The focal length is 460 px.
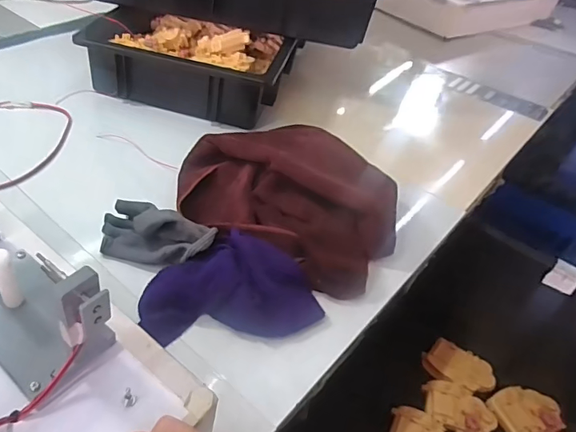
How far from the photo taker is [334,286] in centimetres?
47.7

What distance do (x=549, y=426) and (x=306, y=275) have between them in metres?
0.524

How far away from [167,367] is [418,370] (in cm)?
63.2

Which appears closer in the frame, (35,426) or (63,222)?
(35,426)

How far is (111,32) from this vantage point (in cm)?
66.9

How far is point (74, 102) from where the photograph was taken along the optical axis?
2.193ft

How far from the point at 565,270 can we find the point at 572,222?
72.2 centimetres

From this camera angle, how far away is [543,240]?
1.421m

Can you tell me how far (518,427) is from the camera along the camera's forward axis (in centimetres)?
75.1

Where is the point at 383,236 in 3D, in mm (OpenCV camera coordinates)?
(95, 22, 518)

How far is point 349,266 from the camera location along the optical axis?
0.496 m

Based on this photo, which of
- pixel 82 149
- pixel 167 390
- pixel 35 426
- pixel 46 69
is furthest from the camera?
pixel 46 69

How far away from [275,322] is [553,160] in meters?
1.204

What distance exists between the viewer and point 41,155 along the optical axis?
568mm

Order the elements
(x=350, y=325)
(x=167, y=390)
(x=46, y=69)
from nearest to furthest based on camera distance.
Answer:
(x=167, y=390)
(x=350, y=325)
(x=46, y=69)

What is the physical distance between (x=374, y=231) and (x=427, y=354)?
374mm

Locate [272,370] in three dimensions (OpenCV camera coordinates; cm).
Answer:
(-1.7, 13.9, 41.1)

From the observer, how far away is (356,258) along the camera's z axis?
1.657ft

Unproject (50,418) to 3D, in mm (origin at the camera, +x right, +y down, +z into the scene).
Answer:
(-149, 128, 258)

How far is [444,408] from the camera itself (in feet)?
2.437

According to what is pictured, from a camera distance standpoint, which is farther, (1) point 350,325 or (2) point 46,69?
(2) point 46,69

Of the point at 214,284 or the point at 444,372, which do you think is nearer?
the point at 214,284

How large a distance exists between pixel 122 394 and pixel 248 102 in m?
0.468
